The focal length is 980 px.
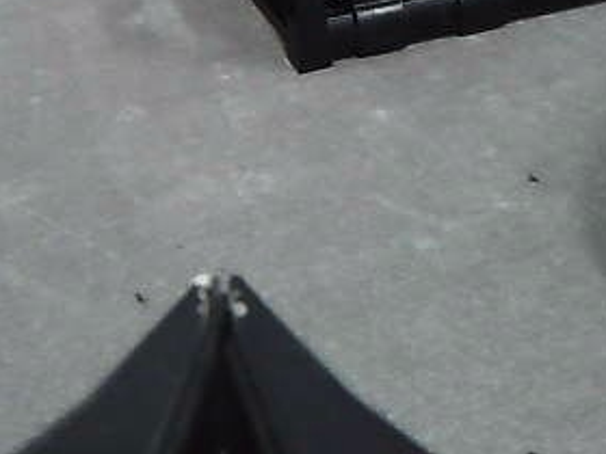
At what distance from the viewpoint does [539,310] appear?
1.012 ft

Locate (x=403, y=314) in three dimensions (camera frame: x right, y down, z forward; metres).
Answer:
(0.030, 0.026, 0.307)

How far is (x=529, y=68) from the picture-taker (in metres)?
0.420

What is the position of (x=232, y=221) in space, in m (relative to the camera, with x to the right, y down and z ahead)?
(-0.024, -0.002, 0.342)

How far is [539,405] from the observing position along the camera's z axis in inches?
11.03

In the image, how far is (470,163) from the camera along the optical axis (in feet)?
1.205

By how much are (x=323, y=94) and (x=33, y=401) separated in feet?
0.607

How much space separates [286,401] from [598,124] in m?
0.315

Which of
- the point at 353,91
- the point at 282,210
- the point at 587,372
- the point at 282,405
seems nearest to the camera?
the point at 282,405

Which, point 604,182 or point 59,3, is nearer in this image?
point 604,182

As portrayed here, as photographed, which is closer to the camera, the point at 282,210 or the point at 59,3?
the point at 282,210

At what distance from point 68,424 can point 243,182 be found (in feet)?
0.885

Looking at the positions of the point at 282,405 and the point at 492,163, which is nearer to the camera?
the point at 282,405

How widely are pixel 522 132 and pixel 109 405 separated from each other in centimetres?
30.9

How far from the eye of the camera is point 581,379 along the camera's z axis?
0.287 metres

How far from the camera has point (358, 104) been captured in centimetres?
39.9

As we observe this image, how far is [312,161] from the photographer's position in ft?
1.213

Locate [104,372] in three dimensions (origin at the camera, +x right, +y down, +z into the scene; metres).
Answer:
(-0.058, 0.042, 0.289)

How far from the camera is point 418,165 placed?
1.202 feet

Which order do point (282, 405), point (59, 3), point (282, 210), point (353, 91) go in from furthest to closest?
point (59, 3) > point (353, 91) > point (282, 210) > point (282, 405)

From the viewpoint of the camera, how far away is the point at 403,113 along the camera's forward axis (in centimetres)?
39.5

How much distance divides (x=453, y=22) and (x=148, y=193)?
172mm

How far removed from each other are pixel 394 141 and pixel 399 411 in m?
0.131
